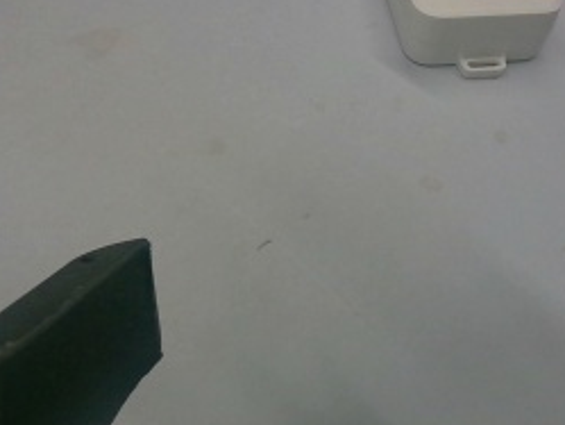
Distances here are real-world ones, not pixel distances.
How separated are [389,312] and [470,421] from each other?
0.141ft

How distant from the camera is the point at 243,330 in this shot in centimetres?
16.6

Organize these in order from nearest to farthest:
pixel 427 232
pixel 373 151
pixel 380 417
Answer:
pixel 380 417
pixel 427 232
pixel 373 151

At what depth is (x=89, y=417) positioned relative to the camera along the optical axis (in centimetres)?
7.6

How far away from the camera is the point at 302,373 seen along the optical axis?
0.515 ft

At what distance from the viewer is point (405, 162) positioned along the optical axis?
200 millimetres

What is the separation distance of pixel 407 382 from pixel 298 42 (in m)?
0.167

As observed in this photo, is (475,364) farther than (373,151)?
No

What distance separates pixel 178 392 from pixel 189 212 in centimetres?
6.6

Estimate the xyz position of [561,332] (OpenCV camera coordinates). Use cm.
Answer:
(9.6, 4.1, 15.7)

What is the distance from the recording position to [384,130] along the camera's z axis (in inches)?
8.26

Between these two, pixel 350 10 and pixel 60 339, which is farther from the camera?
pixel 350 10

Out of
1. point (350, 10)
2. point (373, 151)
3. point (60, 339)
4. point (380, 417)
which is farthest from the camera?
point (350, 10)

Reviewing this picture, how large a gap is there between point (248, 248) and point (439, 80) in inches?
4.77

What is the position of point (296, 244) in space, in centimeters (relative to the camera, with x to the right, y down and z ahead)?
(0.5, 1.2, 18.2)

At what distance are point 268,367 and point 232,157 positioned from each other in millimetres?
87

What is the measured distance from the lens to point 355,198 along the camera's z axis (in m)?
0.192

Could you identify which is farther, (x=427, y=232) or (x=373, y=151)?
(x=373, y=151)

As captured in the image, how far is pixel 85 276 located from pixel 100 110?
0.525ft

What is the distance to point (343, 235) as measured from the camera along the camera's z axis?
0.601 ft

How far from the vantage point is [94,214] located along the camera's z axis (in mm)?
195

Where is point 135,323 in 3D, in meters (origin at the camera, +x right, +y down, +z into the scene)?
(-0.024, 0.019, 0.087)

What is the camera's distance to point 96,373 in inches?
3.04
